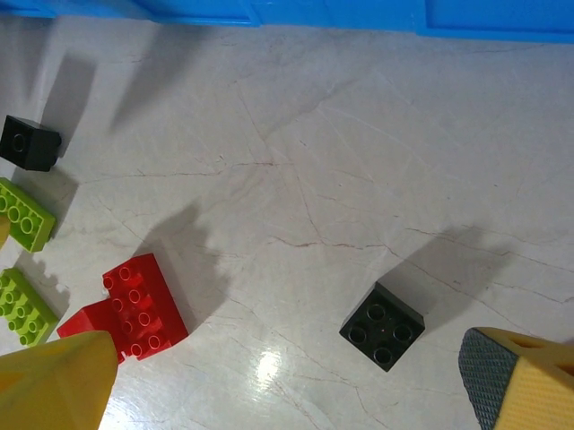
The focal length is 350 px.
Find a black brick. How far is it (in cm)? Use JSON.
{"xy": [383, 326], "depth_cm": 18.1}
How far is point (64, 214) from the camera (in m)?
0.274
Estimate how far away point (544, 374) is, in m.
0.065
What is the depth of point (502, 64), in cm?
17.7
